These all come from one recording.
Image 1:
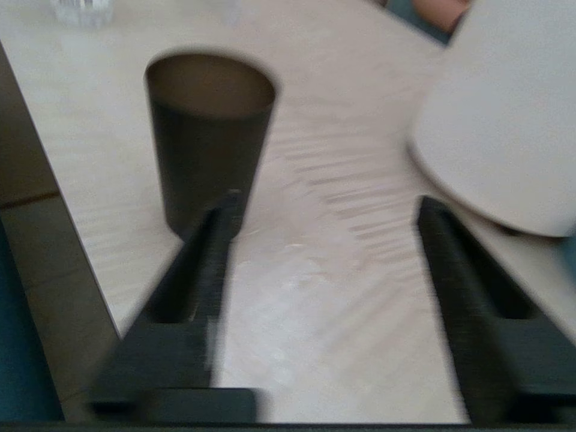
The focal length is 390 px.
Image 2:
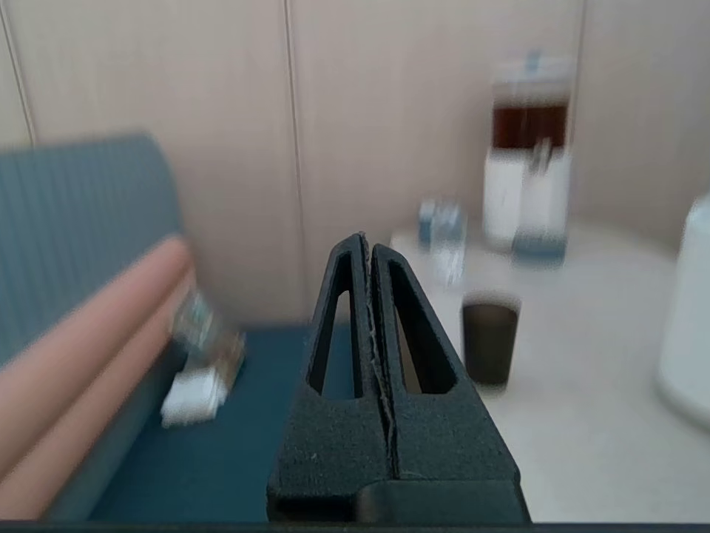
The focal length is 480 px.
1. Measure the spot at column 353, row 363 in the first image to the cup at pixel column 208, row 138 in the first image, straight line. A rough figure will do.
roughly 159mm
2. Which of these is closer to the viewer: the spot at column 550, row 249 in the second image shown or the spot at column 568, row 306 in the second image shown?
the spot at column 568, row 306 in the second image shown
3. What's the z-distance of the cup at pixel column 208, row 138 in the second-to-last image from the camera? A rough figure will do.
roughly 215mm
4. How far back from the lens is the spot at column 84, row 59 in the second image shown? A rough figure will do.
roughly 1286mm
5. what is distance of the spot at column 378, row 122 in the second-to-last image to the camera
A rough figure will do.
roughly 466mm
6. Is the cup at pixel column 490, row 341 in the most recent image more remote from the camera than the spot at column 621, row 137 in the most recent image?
no
